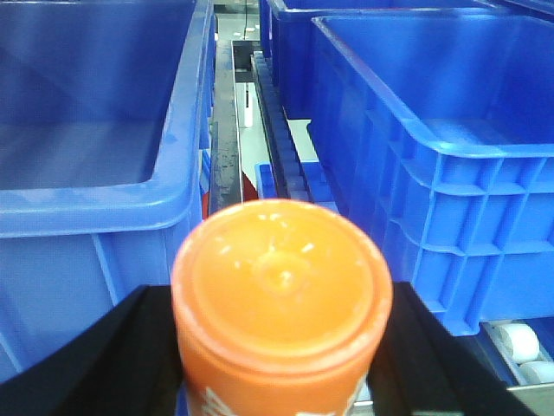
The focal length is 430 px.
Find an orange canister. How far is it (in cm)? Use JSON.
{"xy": [281, 288], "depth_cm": 8.5}
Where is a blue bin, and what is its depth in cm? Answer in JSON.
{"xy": [106, 80], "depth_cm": 57.0}
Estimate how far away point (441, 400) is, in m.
0.068
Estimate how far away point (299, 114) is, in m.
0.656
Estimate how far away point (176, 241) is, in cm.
20.3
